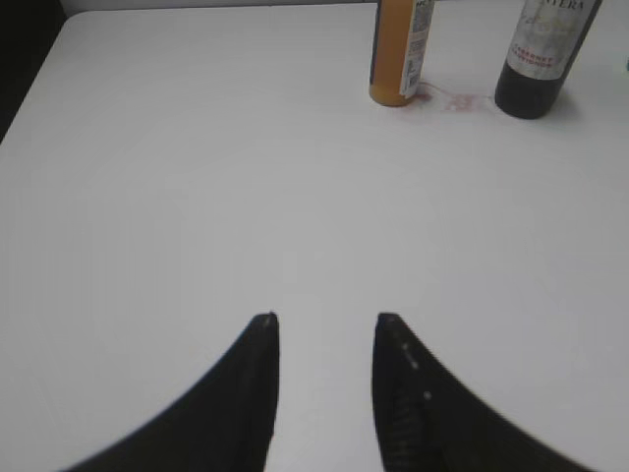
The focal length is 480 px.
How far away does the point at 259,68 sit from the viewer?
54.7 cm

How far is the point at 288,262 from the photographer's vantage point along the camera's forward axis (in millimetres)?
376

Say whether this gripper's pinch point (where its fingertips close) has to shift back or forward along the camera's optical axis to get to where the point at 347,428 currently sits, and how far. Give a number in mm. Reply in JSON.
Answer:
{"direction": "forward", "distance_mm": 178}

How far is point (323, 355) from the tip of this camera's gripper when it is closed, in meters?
0.216

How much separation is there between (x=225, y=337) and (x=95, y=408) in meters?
0.089

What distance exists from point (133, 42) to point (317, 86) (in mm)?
235

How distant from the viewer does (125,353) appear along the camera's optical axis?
12.89 inches

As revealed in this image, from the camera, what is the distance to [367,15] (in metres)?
0.625

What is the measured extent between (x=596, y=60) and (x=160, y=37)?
510 millimetres

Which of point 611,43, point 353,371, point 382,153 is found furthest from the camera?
point 611,43

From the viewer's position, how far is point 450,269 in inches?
14.66

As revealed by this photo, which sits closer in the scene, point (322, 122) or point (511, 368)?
point (511, 368)

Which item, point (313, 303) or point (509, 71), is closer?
point (313, 303)

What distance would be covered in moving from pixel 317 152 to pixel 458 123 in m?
0.148

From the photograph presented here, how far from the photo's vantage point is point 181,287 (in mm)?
360

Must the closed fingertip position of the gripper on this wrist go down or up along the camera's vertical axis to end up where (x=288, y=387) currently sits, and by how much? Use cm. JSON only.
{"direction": "down", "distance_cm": 7.6}

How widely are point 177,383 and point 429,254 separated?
0.208 meters

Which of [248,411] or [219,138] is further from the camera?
[219,138]

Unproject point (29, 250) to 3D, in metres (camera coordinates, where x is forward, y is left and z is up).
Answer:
(0.382, 0.225, -0.023)

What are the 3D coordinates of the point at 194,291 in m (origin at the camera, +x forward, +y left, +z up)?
(0.359, 0.092, -0.052)

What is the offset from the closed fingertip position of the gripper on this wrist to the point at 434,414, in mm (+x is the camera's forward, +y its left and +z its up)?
(-45, -16, 3)

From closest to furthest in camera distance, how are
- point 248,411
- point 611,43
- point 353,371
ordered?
point 248,411, point 353,371, point 611,43

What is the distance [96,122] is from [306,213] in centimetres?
24.1

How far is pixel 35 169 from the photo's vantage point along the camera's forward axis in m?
0.440

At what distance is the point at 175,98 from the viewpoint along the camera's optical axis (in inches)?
20.06

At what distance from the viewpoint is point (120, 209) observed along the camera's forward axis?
0.409 meters

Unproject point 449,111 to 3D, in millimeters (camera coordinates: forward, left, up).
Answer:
(500, -136, 113)
